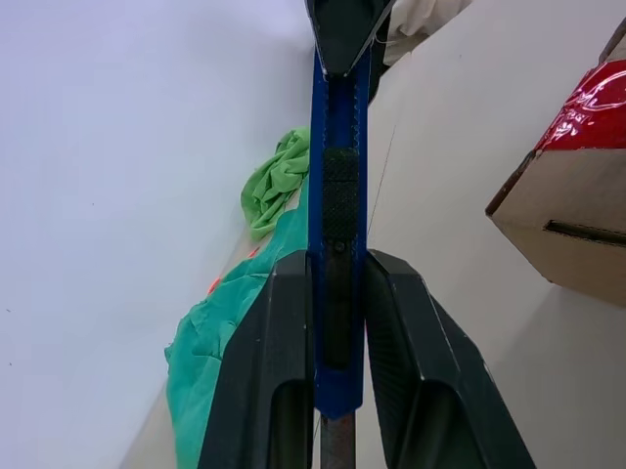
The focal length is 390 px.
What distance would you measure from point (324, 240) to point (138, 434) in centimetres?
58.8

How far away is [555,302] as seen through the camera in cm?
19.2

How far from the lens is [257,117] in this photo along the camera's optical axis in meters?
0.791

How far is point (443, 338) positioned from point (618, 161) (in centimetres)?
10.1

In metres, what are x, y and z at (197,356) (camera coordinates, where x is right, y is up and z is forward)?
(-0.129, -0.131, 0.424)

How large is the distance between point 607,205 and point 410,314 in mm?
91

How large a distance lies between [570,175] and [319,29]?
0.099 m

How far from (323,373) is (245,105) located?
77.2 cm

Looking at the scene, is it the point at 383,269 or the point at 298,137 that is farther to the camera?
the point at 298,137

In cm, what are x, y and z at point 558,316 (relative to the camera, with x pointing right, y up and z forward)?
(12.0, -3.8, 18.5)

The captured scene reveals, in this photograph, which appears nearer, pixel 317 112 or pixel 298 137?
pixel 317 112

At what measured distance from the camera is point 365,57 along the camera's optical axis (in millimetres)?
105

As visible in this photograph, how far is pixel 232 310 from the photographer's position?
0.438 meters

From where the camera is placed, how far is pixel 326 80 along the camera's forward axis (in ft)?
0.325

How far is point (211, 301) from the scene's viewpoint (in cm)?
45.6

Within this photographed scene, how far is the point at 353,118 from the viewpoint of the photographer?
0.322ft

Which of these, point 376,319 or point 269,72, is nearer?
point 376,319

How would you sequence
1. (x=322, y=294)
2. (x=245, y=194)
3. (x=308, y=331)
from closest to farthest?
(x=308, y=331)
(x=322, y=294)
(x=245, y=194)

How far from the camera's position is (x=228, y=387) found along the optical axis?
6.1 cm

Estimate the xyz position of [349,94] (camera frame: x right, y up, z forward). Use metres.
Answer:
(0.009, 0.037, 0.099)

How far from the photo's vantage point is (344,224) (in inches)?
3.68

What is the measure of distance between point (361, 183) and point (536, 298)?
15.6cm

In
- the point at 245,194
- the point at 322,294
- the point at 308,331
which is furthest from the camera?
the point at 245,194
